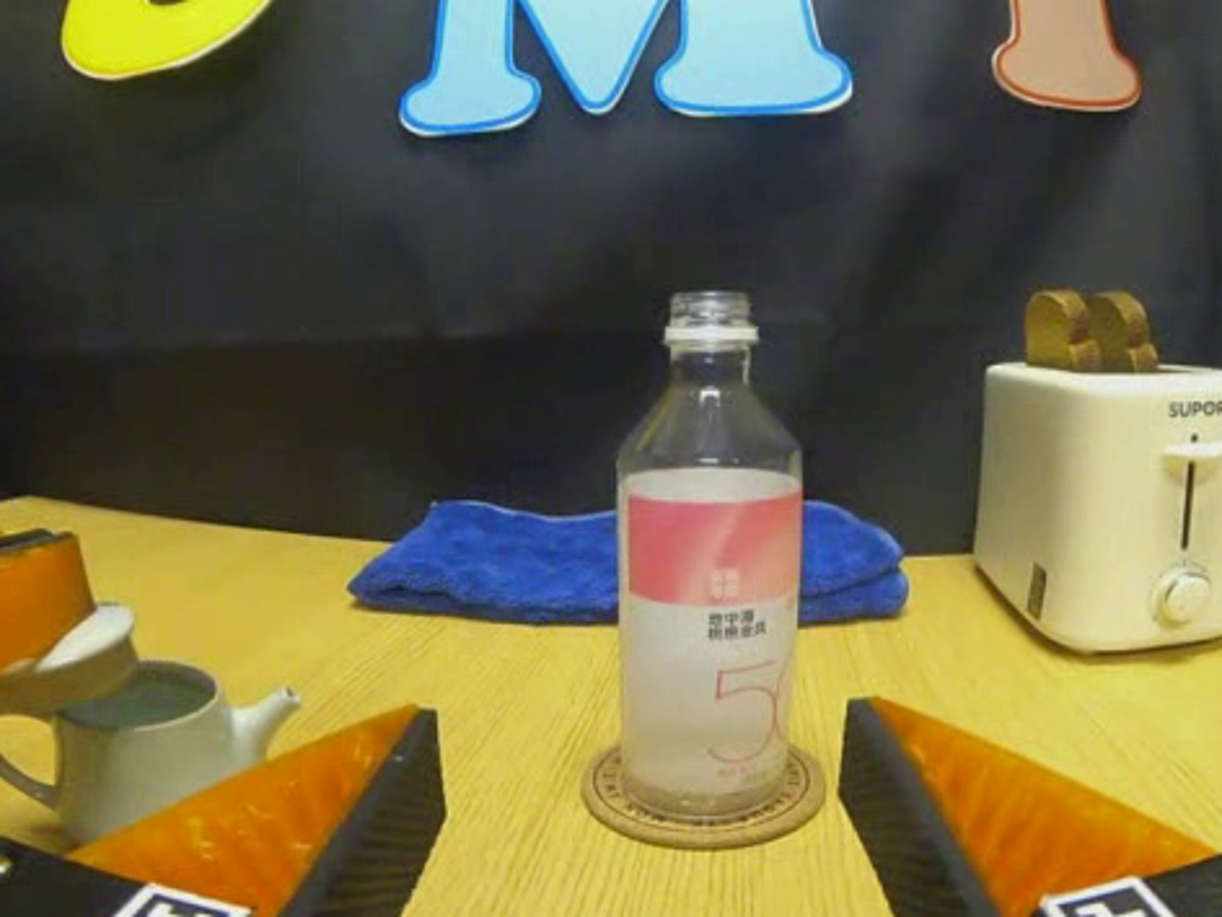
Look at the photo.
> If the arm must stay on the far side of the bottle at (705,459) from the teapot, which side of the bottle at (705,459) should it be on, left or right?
Right.
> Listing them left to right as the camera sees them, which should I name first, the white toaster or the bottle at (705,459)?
The bottle.
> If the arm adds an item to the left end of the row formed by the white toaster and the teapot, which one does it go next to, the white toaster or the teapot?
The teapot.
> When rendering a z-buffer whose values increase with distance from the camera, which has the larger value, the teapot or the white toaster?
The white toaster.
